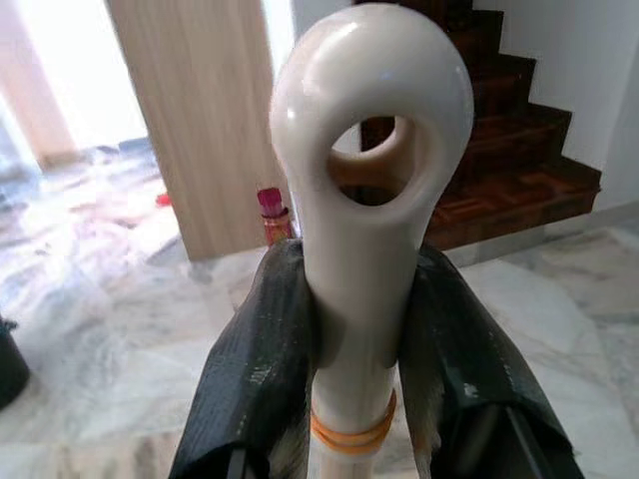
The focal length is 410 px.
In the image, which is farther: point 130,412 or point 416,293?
point 130,412

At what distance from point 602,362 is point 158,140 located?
1.324 meters

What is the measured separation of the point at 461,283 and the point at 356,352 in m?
0.025

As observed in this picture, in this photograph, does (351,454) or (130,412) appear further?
(130,412)

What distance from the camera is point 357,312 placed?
0.074 metres

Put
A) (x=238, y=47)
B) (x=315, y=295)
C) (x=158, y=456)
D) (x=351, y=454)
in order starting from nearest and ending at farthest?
1. (x=315, y=295)
2. (x=351, y=454)
3. (x=158, y=456)
4. (x=238, y=47)

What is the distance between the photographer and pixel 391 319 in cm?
7.8

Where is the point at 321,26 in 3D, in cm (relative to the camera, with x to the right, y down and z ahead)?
(0.0, -3.9, 7.5)

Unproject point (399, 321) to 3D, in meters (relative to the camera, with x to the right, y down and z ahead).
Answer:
(0.015, 0.016, 0.080)

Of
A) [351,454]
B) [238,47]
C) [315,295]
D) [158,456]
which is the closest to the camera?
[315,295]

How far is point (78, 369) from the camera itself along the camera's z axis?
43.61 inches

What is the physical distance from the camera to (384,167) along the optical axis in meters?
0.069

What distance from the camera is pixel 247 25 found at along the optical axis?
44.87 inches

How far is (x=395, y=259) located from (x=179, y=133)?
130.1cm

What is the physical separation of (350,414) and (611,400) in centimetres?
103.3

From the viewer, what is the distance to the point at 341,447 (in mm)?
105

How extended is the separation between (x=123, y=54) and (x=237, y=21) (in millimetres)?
321

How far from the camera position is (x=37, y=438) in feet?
3.088

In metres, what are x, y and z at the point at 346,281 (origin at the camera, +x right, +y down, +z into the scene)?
(0.004, 0.008, 0.070)

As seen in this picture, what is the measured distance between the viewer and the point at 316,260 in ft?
0.231

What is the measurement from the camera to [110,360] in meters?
1.123

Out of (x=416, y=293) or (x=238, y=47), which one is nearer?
(x=416, y=293)

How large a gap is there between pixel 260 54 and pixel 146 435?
1.037 m
